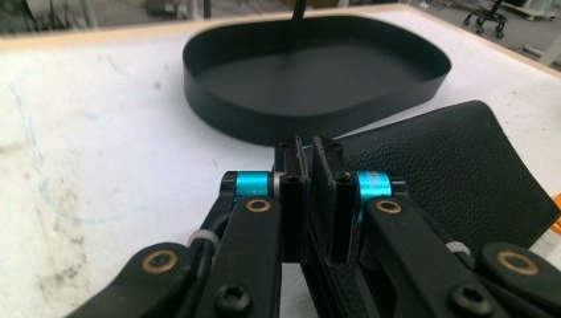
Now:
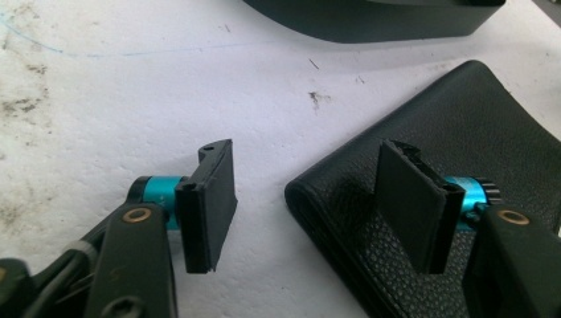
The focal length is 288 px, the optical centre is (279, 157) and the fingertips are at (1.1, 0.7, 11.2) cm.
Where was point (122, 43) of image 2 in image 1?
[136, 200]
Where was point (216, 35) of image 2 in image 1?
[206, 171]
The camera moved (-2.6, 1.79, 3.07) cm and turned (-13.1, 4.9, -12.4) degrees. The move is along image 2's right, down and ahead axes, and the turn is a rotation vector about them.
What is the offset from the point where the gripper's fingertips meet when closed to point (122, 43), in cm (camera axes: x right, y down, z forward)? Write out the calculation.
Same point in image 1: (136, 200)
Lens distortion: small
With the camera's turn undone = (136, 200) rotated by (13.1, -4.9, 12.4) degrees = (104, 99)
Shift in y = 99 - 43 = 56 px
Pixels from centre = 99 - 157 = -58 px
Depth = (focal length × move down - pixels from centre × move ahead) / shift = (288 × 1.79 - (-58) × 3.07) / 56 = (515.52 - (-178.06)) / 56 = 693.58 / 56 = 12.4 cm
Right of the camera = (x - centre x) × depth / focal length = (122 - 279) × 12.4 / 288 = -6.8 cm
Down from the camera = (y - centre y) × depth / focal length = (43 - 157) × 12.4 / 288 = -4.9 cm
From the fingertips = (right, down, depth) - fingertips = (-6.8, -4.9, 12.4) - (1.1, 0.7, 11.2) = (-7.9, -5.6, 1.2) cm
Would closing now pinch that exact spot? no
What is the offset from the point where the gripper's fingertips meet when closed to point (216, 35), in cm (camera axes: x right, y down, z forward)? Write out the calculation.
Same point in image 1: (206, 171)
Lens distortion: small
With the camera's turn undone = (206, 171) rotated by (13.1, -4.9, 12.4) degrees = (183, 85)
Shift in y = 85 - 35 = 50 px
Pixels from centre = 85 - 157 = -72 px
Depth = (focal length × move down - pixels from centre × move ahead) / shift = (288 × 1.79 - (-72) × 3.07) / 50 = (515.52 - (-221.04)) / 50 = 736.56 / 50 = 14.7 cm
Right of the camera = (x - centre x) × depth / focal length = (216 - 279) × 14.7 / 288 = -3.2 cm
Down from the camera = (y - centre y) × depth / focal length = (35 - 157) × 14.7 / 288 = -6.2 cm
From the fingertips = (right, down, depth) - fingertips = (-3.2, -6.2, 14.7) - (1.1, 0.7, 11.2) = (-4.3, -6.9, 3.5) cm
Would closing now pinch that exact spot? no
